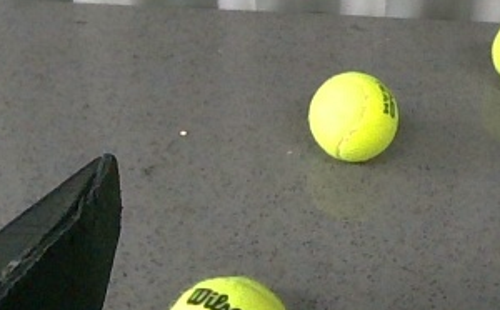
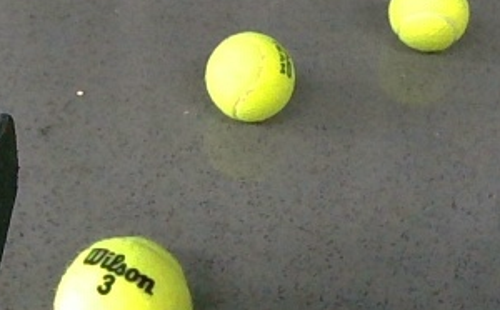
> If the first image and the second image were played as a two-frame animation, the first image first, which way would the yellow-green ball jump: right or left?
left
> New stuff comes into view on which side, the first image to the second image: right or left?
right
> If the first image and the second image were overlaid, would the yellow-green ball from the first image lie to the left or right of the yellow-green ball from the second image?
right
